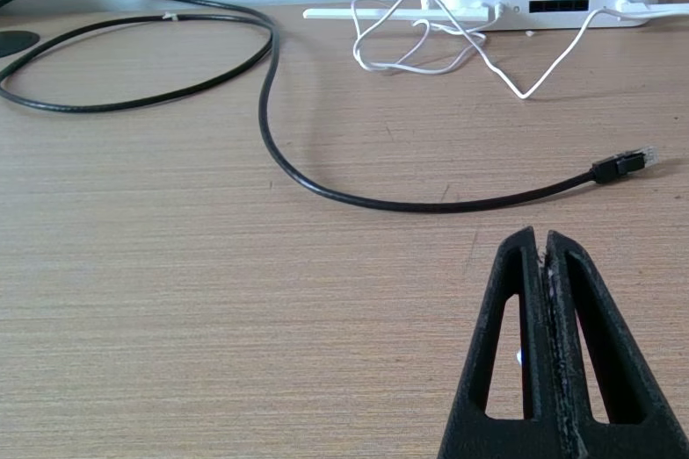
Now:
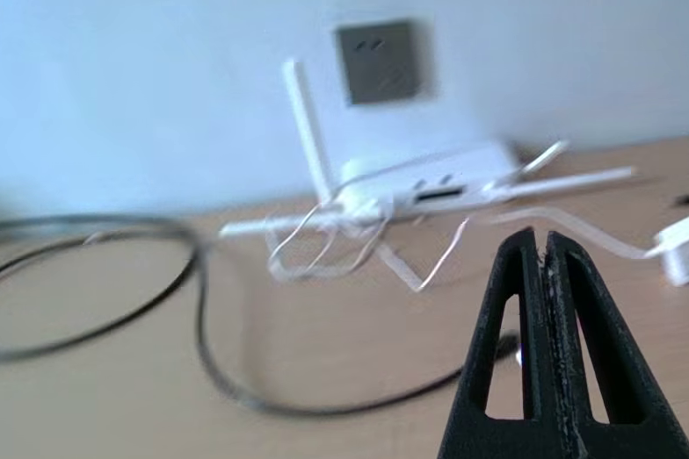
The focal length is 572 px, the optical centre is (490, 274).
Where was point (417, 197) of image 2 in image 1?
[531, 4]
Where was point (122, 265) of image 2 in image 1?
[196, 41]
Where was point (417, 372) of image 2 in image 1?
[510, 182]
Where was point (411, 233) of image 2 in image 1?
[519, 46]
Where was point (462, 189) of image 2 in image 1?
[587, 1]
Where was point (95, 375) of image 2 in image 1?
[151, 139]
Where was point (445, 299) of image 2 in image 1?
[546, 114]
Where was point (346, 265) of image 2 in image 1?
[438, 68]
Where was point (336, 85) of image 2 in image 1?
out of view
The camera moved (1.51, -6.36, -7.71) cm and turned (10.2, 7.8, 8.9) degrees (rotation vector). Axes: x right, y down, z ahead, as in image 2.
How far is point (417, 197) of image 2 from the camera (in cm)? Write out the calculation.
Match in image 1: (531, 4)
Lens distortion: small
Corrected for the turn = (531, 4) rotated by (-10.2, -7.8, -8.9) degrees = (421, 122)
Disparity in y = 122 - 197 = -75 px
Pixels from centre = 122 - 274 = -152 px
Depth = (focal length * move down - pixels from centre * move ahead) / disparity = (572 * (-6.36) - (-152) * (-7.71)) / (-75) = (-3637.92 - 1171.92) / (-75) = -4809.84 / (-75) = 64.1 cm
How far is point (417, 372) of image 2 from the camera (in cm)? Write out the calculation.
Match in image 1: (510, 182)
Lens distortion: small
Corrected for the turn = (510, 182) rotated by (-10.2, -7.8, -8.9) degrees = (426, 288)
Disparity in y = 288 - 372 = -84 px
Pixels from centre = 288 - 274 = 14 px
Depth = (focal length * move down - pixels from centre * move ahead) / disparity = (572 * (-6.36) - 14 * (-7.71)) / (-84) = (-3637.92 - (-107.94)) / (-84) = -3529.98 / (-84) = 42.0 cm
